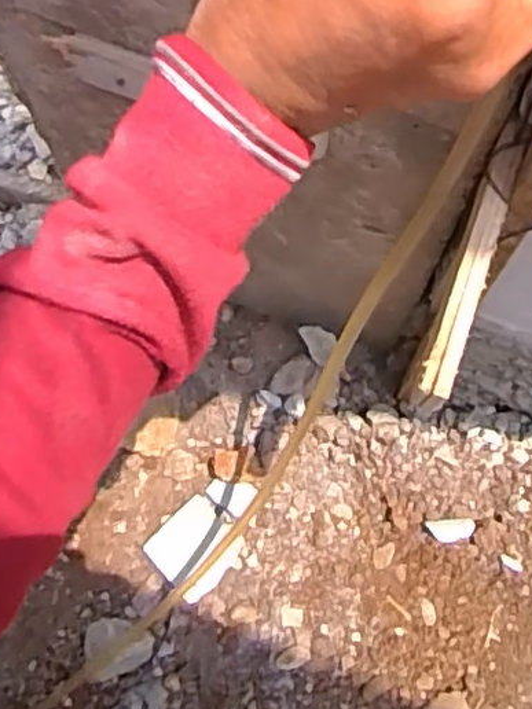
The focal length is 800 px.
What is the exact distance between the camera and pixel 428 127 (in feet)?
1.398

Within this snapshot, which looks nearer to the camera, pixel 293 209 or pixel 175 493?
pixel 293 209

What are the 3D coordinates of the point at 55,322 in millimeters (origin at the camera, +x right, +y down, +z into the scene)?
(-67, -10, 262)

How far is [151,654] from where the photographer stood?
72.4 centimetres

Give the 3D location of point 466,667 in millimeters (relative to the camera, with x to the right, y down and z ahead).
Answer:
(168, 261, 653)

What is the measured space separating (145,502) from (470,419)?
1.055ft

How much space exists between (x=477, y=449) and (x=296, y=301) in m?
0.214

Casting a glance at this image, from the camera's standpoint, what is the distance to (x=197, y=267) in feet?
0.833

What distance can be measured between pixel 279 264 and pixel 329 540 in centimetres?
25.8

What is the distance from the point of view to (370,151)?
0.465m

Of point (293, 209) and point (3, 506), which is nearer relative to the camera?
point (3, 506)

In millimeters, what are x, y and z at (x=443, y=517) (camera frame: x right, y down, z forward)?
(161, 148, 715)

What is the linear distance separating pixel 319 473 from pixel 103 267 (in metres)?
0.533

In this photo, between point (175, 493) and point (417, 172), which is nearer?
point (417, 172)

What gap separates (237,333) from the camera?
2.704 feet

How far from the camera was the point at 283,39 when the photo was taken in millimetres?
225

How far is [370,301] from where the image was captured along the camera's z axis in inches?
18.40

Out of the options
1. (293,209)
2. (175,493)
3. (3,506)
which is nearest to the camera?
(3,506)

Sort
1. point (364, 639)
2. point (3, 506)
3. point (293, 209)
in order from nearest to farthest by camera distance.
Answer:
point (3, 506) < point (293, 209) < point (364, 639)

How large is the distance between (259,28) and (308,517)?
1.886 feet

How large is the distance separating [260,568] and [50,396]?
512mm

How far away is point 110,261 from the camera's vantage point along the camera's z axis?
0.842ft

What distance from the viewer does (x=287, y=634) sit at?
2.311ft
